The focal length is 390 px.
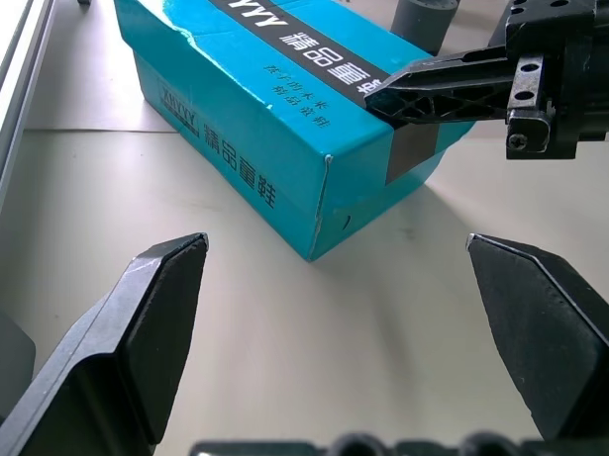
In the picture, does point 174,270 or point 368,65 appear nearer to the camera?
point 174,270

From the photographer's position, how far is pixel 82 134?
0.958ft

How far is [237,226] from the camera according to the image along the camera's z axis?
258mm

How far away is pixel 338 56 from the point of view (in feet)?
0.792

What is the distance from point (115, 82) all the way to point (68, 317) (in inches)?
8.74

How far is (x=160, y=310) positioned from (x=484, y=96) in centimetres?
16.9

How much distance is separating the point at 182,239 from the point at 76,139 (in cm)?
24.8

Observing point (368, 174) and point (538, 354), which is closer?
point (538, 354)

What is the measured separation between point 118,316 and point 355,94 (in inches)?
7.28

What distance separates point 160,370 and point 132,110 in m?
0.297

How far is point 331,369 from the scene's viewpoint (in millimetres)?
205

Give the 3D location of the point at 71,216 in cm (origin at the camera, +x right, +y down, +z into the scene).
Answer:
(-14.5, -0.7, 24.3)

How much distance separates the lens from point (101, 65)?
0.346 m

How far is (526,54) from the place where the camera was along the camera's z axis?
161 millimetres

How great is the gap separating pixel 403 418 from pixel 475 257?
0.125 m

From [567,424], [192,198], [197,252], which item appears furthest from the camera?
[192,198]

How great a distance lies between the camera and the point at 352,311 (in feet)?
0.755

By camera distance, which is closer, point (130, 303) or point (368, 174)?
point (130, 303)

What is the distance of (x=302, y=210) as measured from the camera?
8.54 inches

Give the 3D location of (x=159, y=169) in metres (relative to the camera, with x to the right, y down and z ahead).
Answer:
(-0.104, -0.042, 0.281)

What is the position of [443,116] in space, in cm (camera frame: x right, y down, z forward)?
(6.8, -5.5, 19.1)

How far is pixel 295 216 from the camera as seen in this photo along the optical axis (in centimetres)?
22.7

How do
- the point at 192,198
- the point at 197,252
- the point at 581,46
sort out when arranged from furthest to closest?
the point at 192,198 → the point at 581,46 → the point at 197,252
